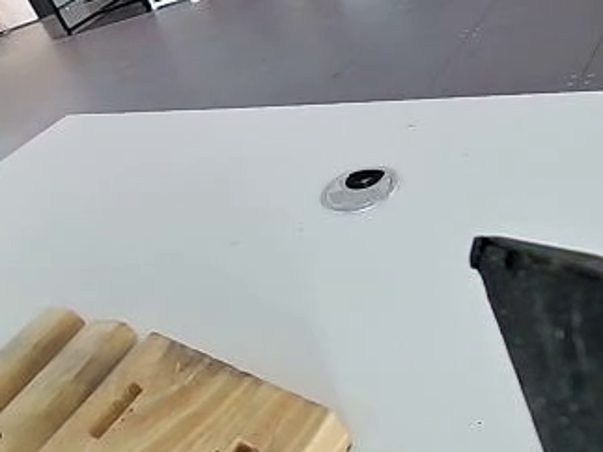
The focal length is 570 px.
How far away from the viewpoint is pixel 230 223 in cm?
45.5

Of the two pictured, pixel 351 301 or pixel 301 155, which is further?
pixel 301 155

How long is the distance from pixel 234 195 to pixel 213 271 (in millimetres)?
99

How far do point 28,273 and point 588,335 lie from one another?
1.733ft

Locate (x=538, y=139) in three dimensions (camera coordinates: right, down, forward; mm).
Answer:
(157, -59, 406)

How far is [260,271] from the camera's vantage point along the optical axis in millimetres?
391

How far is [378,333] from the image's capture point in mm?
310

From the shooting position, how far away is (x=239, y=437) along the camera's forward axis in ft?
0.784

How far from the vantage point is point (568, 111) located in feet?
1.381

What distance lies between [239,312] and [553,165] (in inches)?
8.59

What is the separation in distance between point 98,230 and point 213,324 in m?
0.226

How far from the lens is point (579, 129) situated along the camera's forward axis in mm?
400

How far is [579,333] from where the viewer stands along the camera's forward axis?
78 millimetres

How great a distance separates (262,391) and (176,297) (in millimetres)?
161

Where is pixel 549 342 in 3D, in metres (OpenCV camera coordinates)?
(0.033, 0.016, 0.084)

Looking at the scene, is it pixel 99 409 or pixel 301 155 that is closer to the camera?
pixel 99 409

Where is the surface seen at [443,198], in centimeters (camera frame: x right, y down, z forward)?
(9.1, -1.8, 38.8)

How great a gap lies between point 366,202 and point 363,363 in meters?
0.147

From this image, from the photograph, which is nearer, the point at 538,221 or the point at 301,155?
the point at 538,221

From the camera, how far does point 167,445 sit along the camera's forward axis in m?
0.245

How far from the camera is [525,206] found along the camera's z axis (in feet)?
1.185
